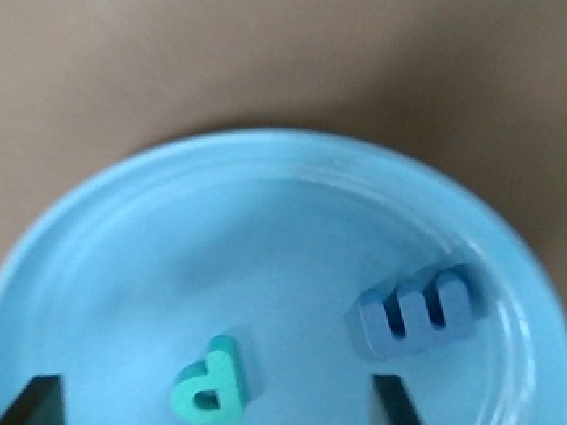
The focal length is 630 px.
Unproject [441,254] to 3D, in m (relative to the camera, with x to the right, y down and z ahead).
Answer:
(0.051, 0.013, 0.205)

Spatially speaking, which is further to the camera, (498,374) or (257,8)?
(498,374)

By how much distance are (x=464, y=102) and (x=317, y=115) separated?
0.05 meters

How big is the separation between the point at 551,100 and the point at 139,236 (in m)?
0.14

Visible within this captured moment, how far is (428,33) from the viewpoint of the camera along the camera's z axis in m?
0.19

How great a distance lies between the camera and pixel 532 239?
0.22 metres

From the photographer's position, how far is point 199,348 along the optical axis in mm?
224

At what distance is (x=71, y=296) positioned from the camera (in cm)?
21.1

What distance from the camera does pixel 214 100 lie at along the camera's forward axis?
19.8 centimetres

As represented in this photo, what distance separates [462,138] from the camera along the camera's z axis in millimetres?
203

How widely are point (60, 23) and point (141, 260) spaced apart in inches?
3.18

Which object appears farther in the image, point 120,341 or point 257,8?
point 120,341

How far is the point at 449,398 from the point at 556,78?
0.11 metres

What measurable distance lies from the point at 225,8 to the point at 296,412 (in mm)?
143

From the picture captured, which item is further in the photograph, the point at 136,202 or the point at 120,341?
the point at 120,341

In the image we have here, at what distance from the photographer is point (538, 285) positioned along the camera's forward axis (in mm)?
193

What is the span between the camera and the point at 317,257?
21.0 cm

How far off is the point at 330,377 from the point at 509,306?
66mm

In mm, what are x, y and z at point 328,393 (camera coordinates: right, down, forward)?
(16, 64, 229)

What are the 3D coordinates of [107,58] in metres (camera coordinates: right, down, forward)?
(-0.056, -0.049, 0.193)

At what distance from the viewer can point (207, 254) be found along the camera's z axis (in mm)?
209
